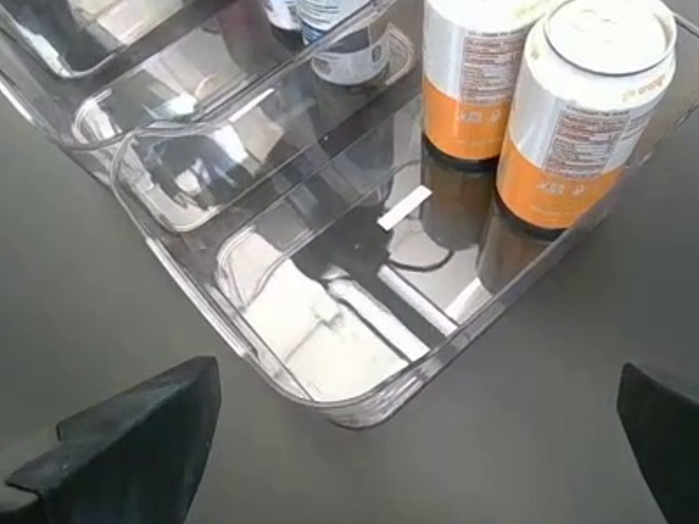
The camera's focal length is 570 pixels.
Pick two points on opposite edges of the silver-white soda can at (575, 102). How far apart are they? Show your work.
Actual size: about 6.2 cm
Edge pixels: (521, 73), (638, 136)
Size in the image = sqrt((638 - 521)^2 + (136 - 73)^2) = 133 px
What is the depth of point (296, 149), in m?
0.38
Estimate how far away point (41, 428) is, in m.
0.32
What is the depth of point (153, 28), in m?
0.45
